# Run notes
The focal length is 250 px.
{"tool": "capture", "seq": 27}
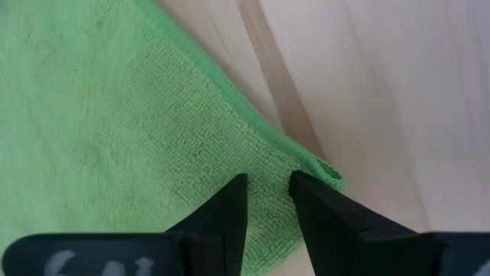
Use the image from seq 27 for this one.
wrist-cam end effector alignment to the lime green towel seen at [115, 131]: 7.8 cm to the left / 1.6 cm up
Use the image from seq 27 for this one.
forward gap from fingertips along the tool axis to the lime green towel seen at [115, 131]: 2.5 cm
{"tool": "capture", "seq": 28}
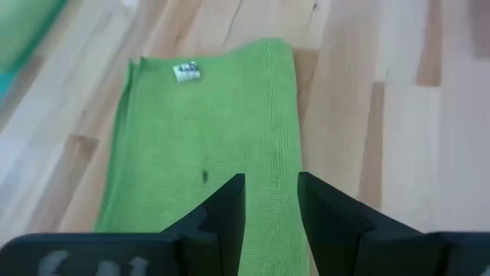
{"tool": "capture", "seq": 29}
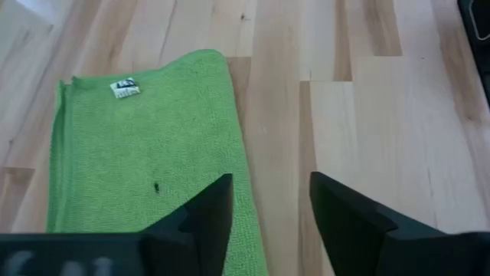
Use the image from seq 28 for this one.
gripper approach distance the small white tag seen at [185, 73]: 12.4 cm
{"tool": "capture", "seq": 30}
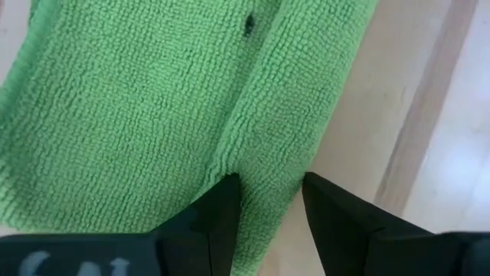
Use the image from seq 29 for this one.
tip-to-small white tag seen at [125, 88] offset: 11.6 cm to the left / 2.5 cm up / 11.9 cm forward
